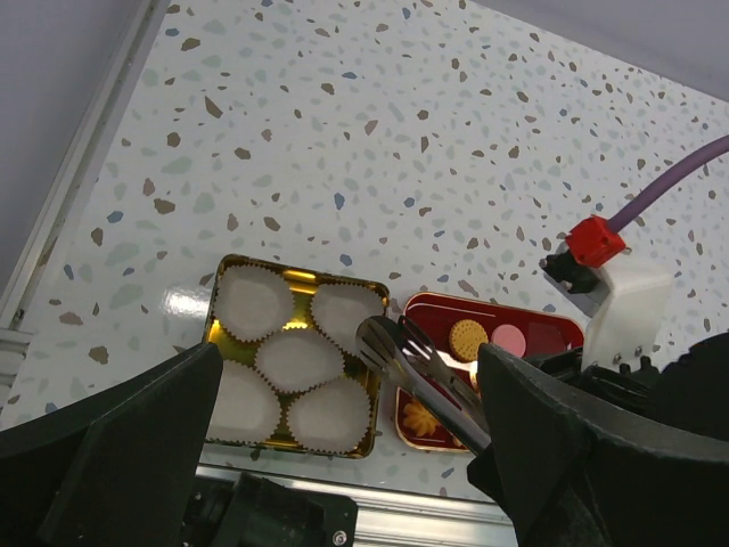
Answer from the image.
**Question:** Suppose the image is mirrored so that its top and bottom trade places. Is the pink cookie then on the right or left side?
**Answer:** right

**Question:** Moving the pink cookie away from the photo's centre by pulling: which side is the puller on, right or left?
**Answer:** right

